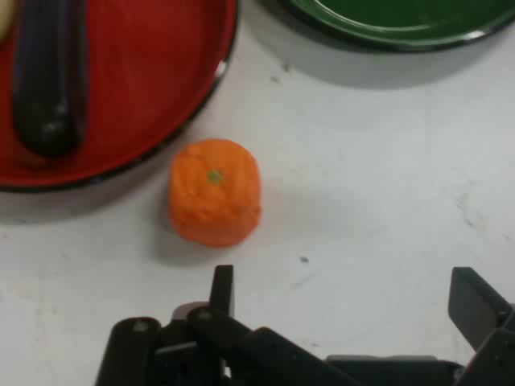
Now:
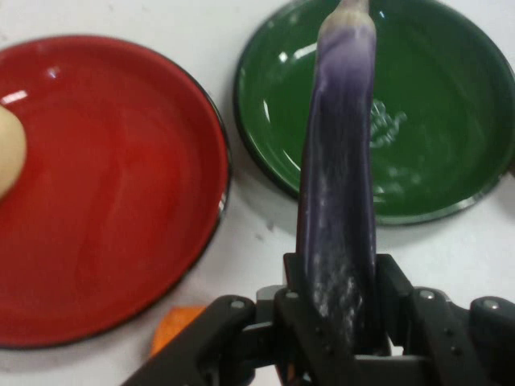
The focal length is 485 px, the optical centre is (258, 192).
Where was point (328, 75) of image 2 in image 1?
out of view
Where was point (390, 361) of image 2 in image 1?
on the gripper
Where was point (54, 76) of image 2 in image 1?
out of view
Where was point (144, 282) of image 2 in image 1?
[155, 128]
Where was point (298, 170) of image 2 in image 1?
[315, 1]
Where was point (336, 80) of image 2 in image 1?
out of view
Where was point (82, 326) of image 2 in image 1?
[93, 166]
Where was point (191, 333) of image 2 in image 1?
on the gripper
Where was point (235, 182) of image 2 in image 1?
[245, 22]
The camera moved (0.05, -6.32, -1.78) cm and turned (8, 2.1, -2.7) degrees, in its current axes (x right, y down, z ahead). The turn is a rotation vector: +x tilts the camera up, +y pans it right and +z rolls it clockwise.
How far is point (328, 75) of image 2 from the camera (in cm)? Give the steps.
Same point in image 1: out of view, so can't triangulate
Depth by eye ≈ 20.2 cm
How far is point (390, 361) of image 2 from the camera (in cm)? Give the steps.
Same point in image 1: it moves with the camera, so can't triangulate
Depth by eye ≈ 10.8 cm
